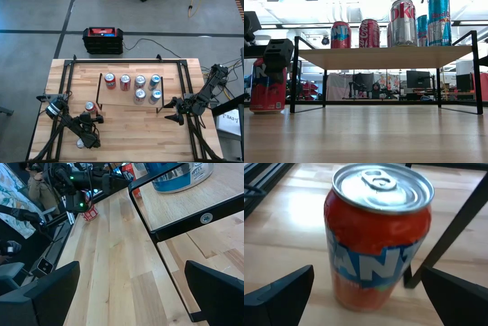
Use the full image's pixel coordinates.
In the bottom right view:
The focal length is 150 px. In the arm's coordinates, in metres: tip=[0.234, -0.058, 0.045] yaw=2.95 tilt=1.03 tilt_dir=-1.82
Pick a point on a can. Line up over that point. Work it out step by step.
Can: at (378, 235)
Spot straight below the gripper: (368, 271)
Gap right in the image ≈ -0.001 m
Gap up in the image ≈ -0.003 m
Image right, in the arm's axes = (cos(yaw), sin(yaw)) = (cos(2.95), sin(2.95)) = (-0.982, 0.190)
Image up, in the arm's axes = (-sin(yaw), cos(yaw)) = (-0.190, -0.982)
Move = gap right · image right + gap up · image up = -0.001 · (-0.982, 0.190) + (-0.003) · (-0.190, -0.982) = (0.002, 0.003) m
New position = tip + move = (0.234, -0.058) + (0.002, 0.003) = (0.236, -0.055) m
Distance to move = √(0.002² + 0.003²) = 0.004 m
Lined up before the move (within 0.02 m)? 0.004 < 0.02, so yes
